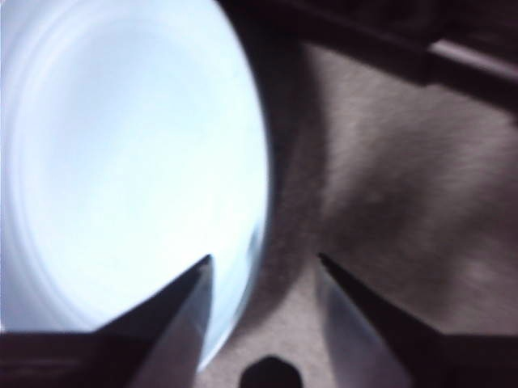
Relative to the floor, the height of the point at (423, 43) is 0.8 inches.
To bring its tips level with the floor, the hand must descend 0.6 inches.
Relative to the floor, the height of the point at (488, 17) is 0.8 inches.
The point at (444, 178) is 0.0 inches above the floor.
